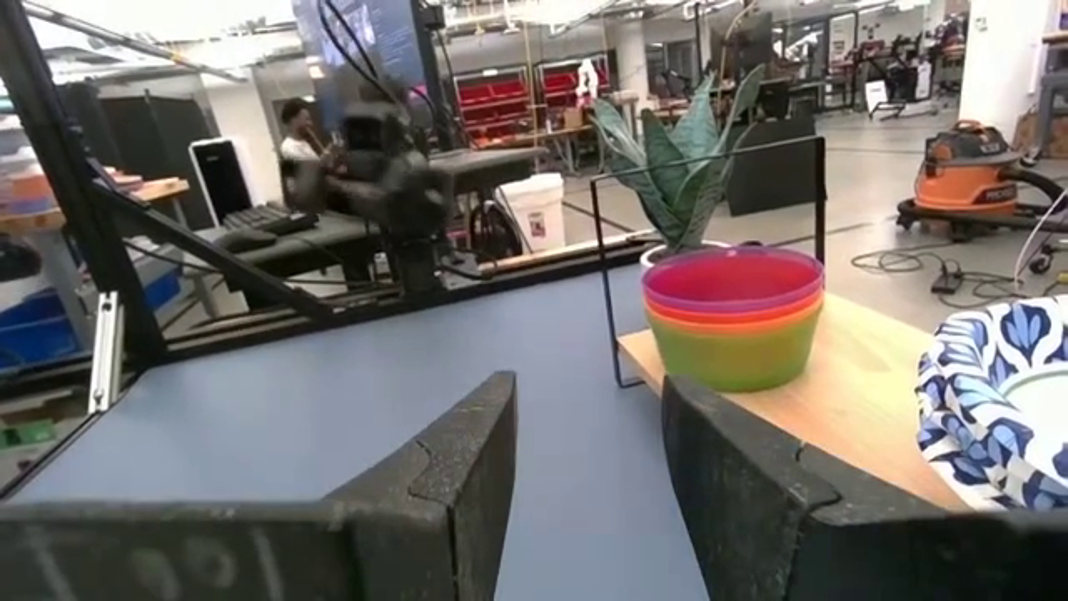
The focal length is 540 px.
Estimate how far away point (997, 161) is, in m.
2.792
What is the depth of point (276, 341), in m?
0.727
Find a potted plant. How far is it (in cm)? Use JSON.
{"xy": [680, 191], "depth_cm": 51.2}
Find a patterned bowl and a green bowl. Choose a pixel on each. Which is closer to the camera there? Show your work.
Patterned bowl: pixel (992, 391), depth ≈ 22.2 cm
Green bowl: pixel (743, 361), depth ≈ 34.3 cm
Comparison: 22.2 < 34.3
Closer to the camera: patterned bowl
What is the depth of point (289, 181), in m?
0.520
